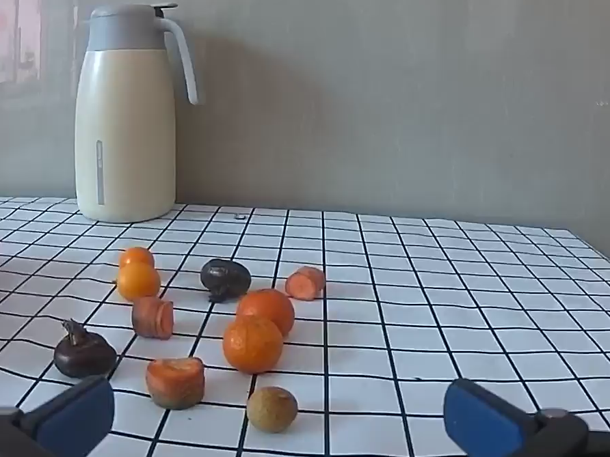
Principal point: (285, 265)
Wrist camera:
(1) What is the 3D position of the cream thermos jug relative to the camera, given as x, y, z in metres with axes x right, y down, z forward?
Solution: [-0.189, -0.130, 0.584]
